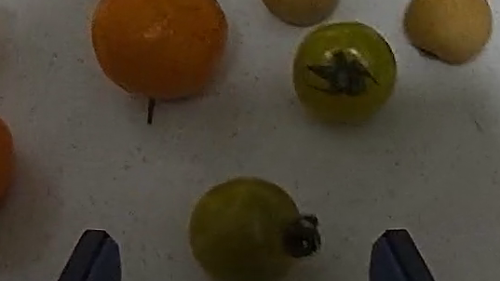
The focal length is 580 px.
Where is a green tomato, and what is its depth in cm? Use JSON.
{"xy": [249, 230], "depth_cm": 13.4}
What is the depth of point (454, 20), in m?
0.168
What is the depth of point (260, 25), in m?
0.201
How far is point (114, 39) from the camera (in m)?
0.164
